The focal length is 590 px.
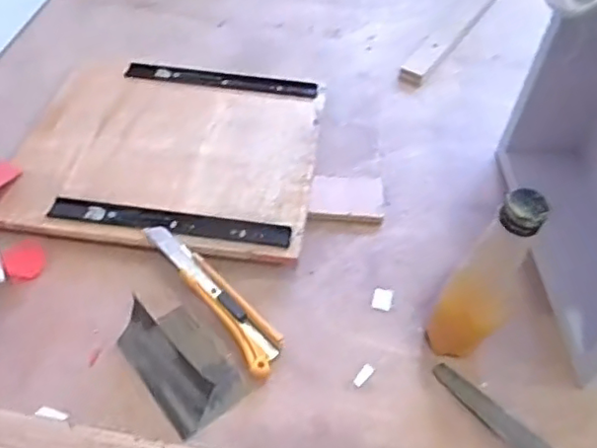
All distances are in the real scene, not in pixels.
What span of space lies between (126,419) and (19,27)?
2.002 ft

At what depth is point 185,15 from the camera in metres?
0.856

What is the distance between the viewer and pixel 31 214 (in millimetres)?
598

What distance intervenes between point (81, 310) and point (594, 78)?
554 mm

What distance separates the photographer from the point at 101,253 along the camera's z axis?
585 millimetres

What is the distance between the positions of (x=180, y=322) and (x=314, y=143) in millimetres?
261

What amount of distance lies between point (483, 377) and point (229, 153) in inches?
14.00

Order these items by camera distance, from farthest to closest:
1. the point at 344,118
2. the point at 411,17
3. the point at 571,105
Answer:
1. the point at 411,17
2. the point at 344,118
3. the point at 571,105

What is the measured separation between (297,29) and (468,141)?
302mm

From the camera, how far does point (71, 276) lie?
572mm

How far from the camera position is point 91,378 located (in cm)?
51.8

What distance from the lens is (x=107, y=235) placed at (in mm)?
590

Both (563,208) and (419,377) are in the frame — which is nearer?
(419,377)

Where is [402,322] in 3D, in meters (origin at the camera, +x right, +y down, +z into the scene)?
(0.099, 0.094, 0.562)

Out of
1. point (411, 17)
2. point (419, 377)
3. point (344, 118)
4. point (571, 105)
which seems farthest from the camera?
point (411, 17)

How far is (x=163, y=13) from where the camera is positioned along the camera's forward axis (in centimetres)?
86.1

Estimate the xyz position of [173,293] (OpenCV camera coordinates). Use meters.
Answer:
(-0.120, 0.067, 0.569)

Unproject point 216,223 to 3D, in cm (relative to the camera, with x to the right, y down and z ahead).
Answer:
(-8.3, 0.0, 59.7)

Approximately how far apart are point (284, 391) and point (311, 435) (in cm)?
4.5

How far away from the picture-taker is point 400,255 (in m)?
0.611

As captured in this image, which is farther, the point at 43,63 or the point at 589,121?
the point at 43,63

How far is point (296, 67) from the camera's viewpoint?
31.13 inches

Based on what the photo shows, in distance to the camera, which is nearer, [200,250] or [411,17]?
[200,250]
